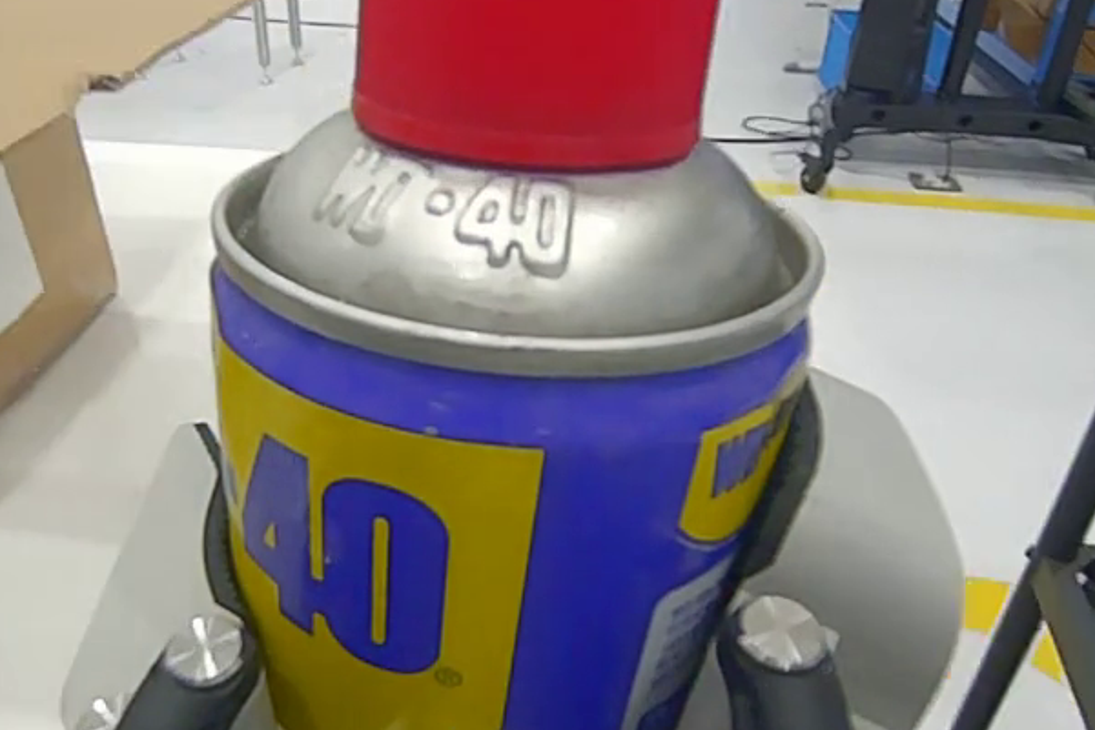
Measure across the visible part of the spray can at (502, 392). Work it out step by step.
True size ≈ 5.7 cm
Opposite edges: (219, 392), (795, 392)
Size in pixels = 795 − 219 = 576 px
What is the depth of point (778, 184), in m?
2.163
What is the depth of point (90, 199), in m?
0.430
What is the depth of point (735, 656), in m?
0.085
